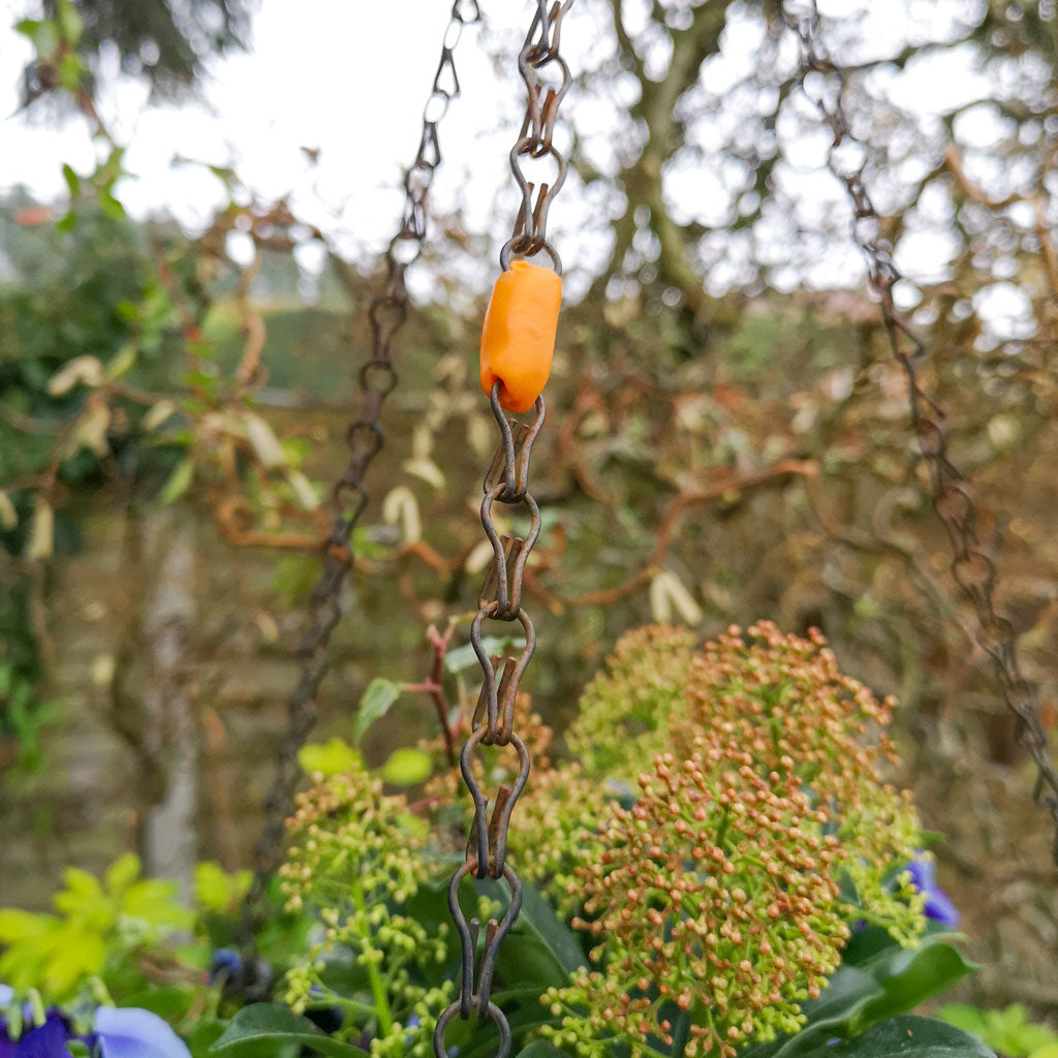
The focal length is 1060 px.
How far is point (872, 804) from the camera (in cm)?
24.0
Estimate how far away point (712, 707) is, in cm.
24.1
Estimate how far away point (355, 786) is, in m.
0.242
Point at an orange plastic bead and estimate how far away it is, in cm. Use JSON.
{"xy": [521, 335], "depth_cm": 19.0}
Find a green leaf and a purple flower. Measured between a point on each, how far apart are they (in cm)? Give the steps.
Green leaf: at (911, 977), depth: about 22.6 cm
Purple flower: at (932, 892), depth: about 28.6 cm
Offset in the image plane: about 2.8 cm
Depth offset = 28.6 - 22.6 = 6.0 cm
Total distance = sqrt(offset in the image plane^2 + depth offset^2) = sqrt(2.8^2 + 6.0^2) = 6.6 cm
